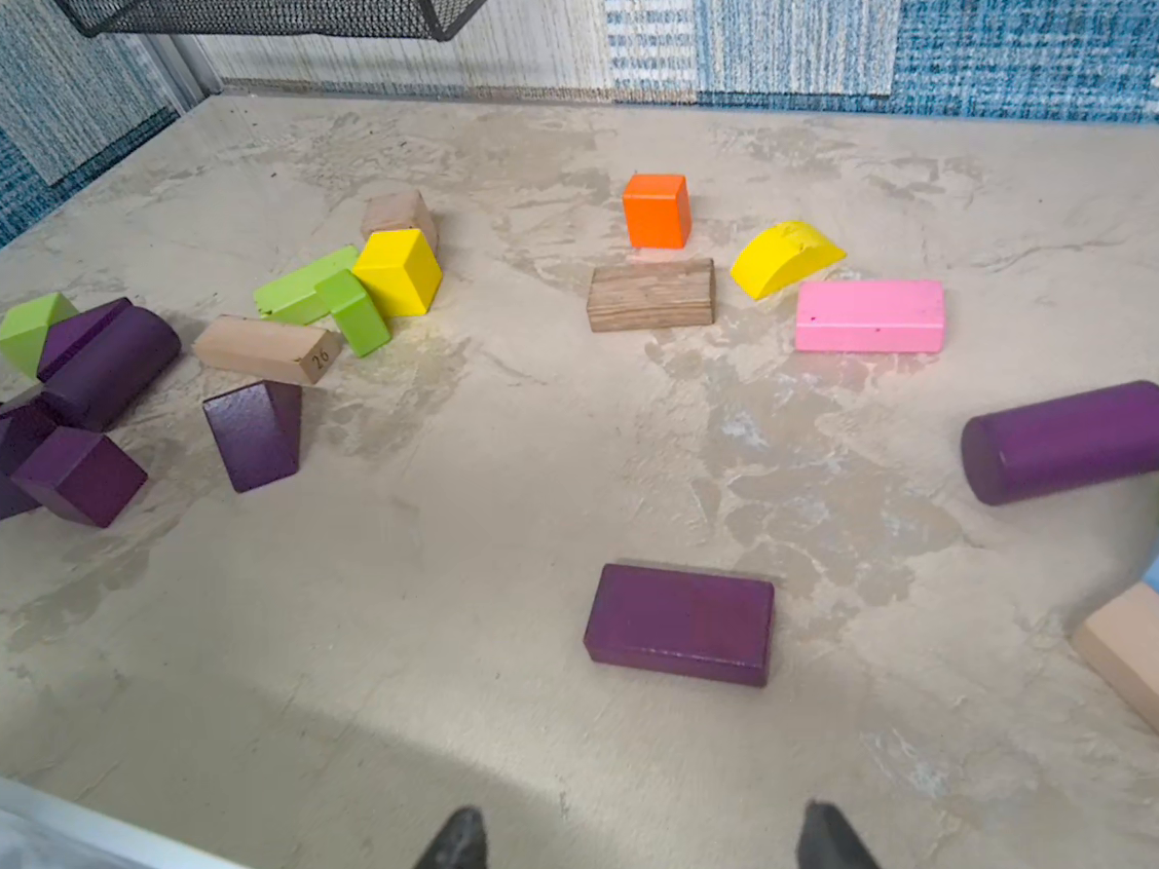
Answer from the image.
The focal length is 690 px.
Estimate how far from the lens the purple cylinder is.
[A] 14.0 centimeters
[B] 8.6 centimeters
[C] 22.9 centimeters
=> [C]
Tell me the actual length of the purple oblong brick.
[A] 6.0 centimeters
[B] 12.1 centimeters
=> [A]
